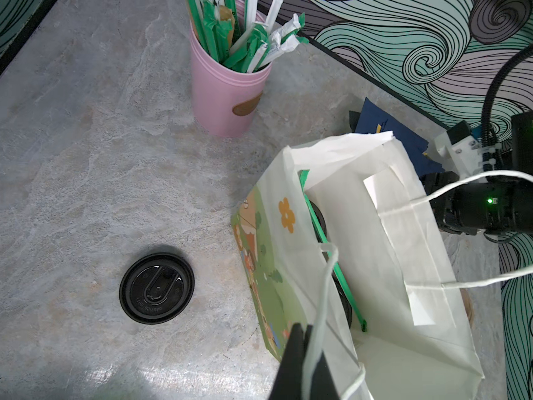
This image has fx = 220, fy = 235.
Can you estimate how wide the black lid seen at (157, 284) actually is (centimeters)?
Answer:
8.8 centimeters.
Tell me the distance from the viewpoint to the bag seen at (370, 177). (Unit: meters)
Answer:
0.242 meters.
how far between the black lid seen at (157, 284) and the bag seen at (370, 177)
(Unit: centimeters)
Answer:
30.4 centimeters.
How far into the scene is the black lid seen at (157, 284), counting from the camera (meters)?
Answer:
0.303 meters.
